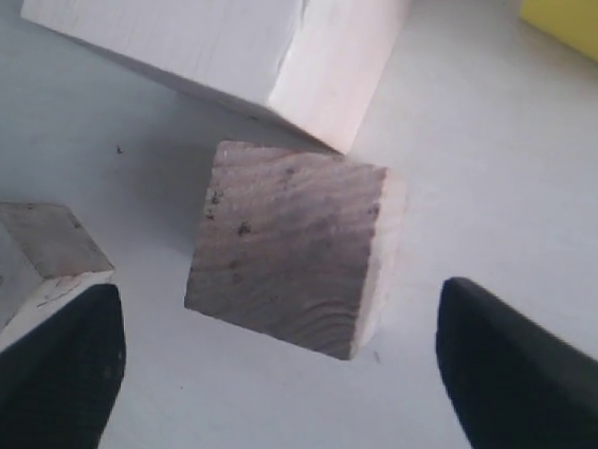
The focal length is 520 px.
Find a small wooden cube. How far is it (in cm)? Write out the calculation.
Pixel: (299, 241)
Edges: (277, 337), (317, 153)
Apparent size = sqrt((317 - 277)**2 + (337 - 153)**2) = 188 px
Physical size ~ 4.9 cm
Depth = focal length * physical size / apparent size = 520 * 4.9 / 188 = 13.6 cm
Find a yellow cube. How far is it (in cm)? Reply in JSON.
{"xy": [568, 1], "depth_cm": 13.7}
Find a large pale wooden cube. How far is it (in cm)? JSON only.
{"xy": [279, 30], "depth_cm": 11.2}
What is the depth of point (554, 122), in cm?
16.5
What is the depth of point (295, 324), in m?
0.134
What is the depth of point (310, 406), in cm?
18.2
